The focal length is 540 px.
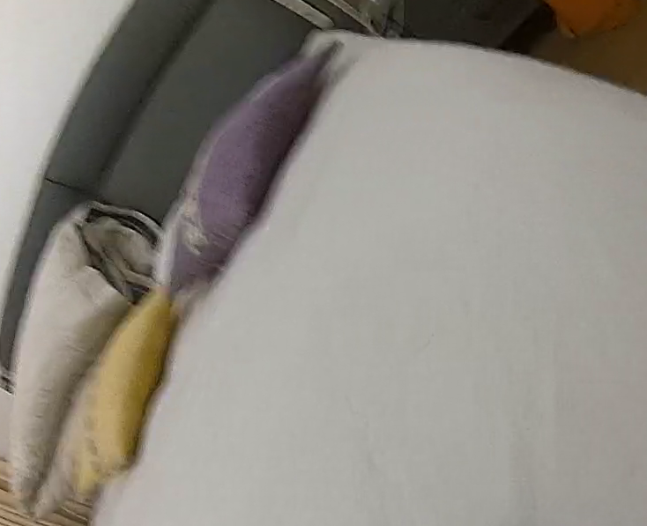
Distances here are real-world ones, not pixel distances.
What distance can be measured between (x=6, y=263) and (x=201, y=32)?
1367 mm

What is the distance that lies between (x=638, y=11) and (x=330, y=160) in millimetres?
1354

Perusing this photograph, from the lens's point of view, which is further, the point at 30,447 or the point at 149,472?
the point at 30,447

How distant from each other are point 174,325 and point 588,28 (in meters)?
1.52

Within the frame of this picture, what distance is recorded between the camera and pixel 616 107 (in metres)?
0.23

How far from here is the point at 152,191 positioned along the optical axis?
2154mm

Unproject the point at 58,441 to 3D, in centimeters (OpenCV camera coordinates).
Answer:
(-101.3, 56.6, 179.1)

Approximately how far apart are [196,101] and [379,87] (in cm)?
158.4

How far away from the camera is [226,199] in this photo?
946 millimetres

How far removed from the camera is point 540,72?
0.32m

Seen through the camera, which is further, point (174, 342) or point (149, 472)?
point (174, 342)

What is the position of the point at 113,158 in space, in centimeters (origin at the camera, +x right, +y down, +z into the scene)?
(-88.3, -47.4, 215.0)

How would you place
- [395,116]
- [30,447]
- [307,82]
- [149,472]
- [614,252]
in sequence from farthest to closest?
[30,447] → [307,82] → [149,472] → [395,116] → [614,252]

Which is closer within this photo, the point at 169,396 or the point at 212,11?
the point at 169,396

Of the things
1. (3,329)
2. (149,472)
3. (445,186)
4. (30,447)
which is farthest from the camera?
(3,329)

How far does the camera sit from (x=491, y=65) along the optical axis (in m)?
0.40

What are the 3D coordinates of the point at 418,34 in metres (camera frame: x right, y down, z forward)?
(0.277, -0.820, 1.808)

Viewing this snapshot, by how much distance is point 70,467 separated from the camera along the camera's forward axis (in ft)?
5.91

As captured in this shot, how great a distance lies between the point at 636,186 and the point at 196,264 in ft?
3.17

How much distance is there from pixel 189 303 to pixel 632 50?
4.317ft

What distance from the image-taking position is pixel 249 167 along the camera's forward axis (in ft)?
3.02

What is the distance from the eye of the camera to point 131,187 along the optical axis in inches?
85.18

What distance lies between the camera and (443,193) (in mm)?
333
